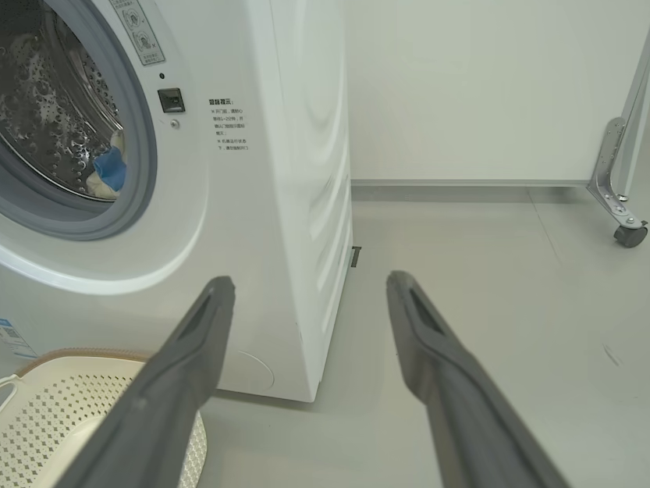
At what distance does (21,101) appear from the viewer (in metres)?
0.55

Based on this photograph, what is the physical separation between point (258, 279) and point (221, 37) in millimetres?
254

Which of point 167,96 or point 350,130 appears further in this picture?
point 350,130

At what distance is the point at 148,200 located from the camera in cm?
43.5

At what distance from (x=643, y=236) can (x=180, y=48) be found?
3.272 feet

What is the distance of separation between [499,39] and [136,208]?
0.82m

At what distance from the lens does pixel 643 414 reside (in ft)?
1.84

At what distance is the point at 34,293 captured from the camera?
561mm

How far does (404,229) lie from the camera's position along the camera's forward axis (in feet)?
3.27

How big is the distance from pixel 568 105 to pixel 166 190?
91.1cm

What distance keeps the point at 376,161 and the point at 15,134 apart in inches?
30.07

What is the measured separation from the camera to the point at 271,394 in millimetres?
590

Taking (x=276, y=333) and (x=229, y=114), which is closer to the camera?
(x=229, y=114)

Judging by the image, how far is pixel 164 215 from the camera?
0.44 metres

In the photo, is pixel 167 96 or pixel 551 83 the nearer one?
pixel 167 96

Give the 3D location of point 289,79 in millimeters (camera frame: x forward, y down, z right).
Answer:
(376, -162, -36)

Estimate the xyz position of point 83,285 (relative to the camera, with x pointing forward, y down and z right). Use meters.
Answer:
(0.536, 0.059, -0.344)

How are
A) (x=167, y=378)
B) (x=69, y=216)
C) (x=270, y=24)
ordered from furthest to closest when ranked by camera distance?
1. (x=69, y=216)
2. (x=270, y=24)
3. (x=167, y=378)

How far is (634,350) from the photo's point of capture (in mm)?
651

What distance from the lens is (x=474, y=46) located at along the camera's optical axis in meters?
0.84

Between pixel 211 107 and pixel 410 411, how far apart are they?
1.659 feet

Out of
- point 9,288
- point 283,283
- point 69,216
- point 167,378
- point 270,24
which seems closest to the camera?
point 167,378

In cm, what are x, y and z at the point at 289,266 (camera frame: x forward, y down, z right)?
(42.8, 2.5, -4.0)
